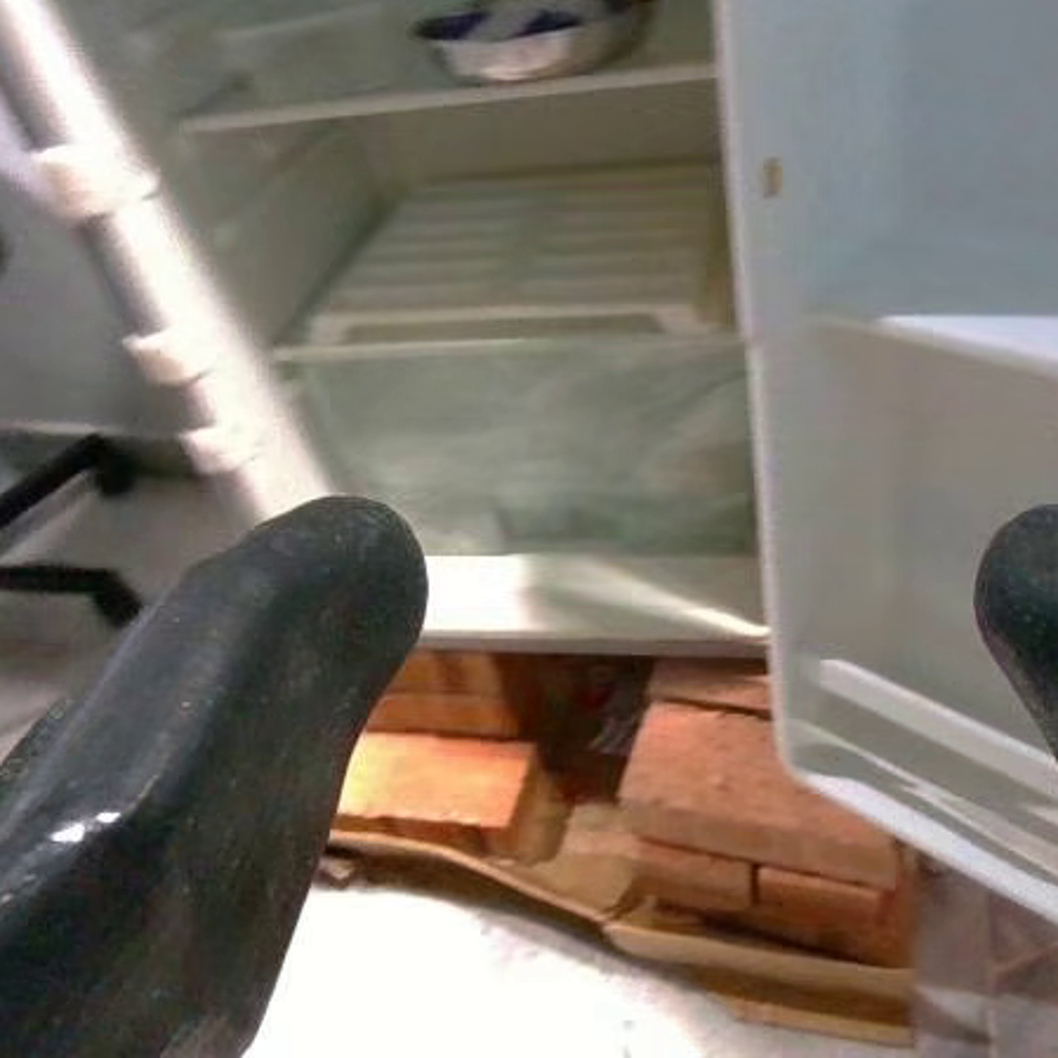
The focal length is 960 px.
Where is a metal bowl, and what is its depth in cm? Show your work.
Position in the image: (536, 24)
Endpoints: (432, 51), (652, 20)
Size in the image = √((652 − 432)² + (51 − 20)²) = 222 px
Physical size ≈ 13.4 cm
Distance = focal length × physical size / size in the image = 960 × 13.4 / 222 = 57.9 cm
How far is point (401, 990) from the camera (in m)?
0.821
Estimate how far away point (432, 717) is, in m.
0.914
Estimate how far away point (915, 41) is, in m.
0.339
